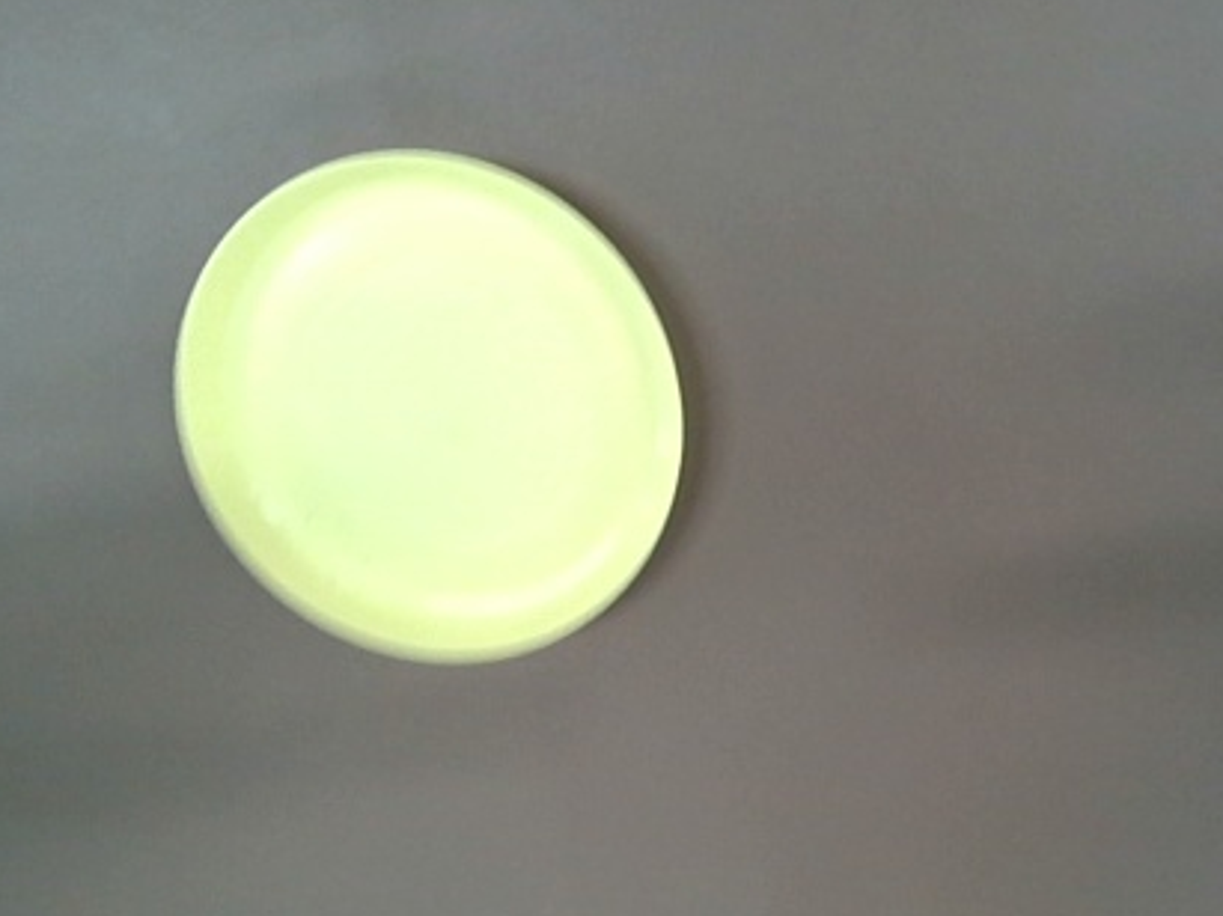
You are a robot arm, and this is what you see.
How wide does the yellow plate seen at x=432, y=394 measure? 7 inches
